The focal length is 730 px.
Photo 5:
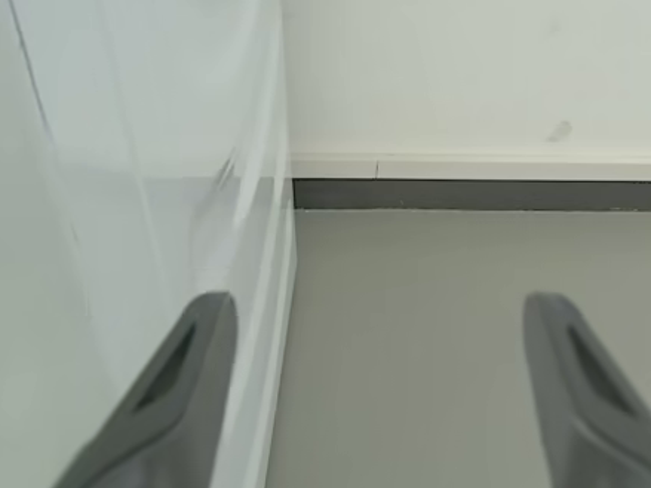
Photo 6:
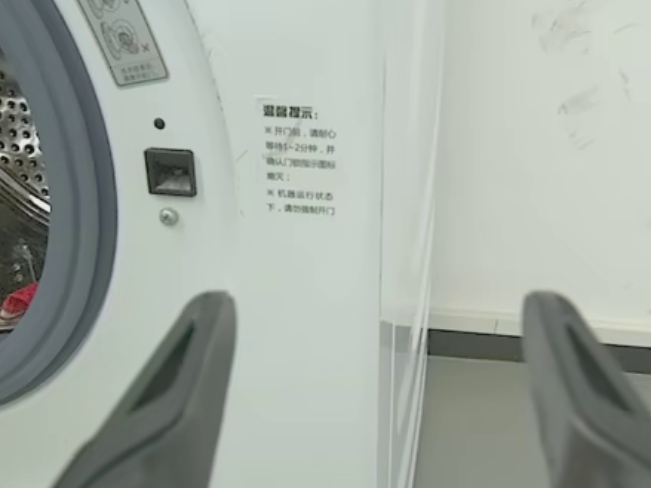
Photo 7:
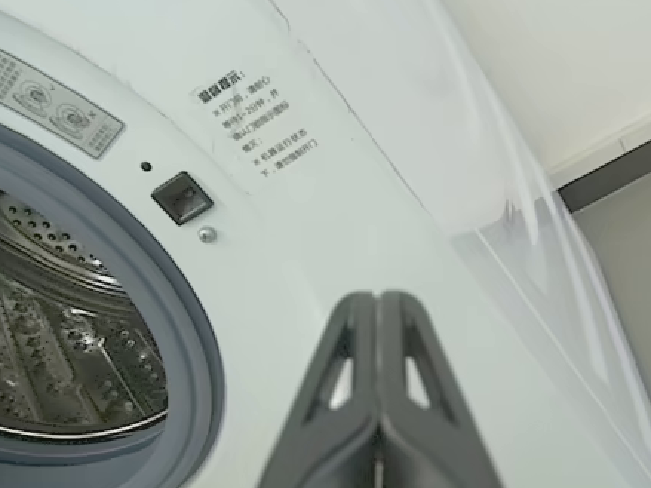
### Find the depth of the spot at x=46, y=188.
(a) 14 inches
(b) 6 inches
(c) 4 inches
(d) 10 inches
(a)

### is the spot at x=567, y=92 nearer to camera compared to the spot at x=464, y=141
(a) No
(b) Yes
(a)

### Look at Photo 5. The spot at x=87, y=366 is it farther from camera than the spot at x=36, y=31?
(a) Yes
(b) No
(a)

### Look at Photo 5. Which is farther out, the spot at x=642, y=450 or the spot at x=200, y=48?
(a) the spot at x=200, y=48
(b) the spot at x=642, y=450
(a)

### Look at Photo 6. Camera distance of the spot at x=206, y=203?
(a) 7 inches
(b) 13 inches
(b)

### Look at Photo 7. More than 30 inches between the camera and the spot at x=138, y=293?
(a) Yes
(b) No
(b)

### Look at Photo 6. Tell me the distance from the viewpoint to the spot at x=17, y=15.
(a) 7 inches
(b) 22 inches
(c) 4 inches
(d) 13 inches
(d)

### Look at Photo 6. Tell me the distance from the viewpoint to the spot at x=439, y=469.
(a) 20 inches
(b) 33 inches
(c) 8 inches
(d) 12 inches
(b)

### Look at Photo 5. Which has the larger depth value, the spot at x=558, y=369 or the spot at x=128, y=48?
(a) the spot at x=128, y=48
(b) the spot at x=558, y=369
(a)

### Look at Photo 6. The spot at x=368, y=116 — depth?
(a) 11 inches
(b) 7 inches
(a)

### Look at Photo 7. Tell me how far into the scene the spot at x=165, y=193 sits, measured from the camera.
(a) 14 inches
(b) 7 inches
(a)

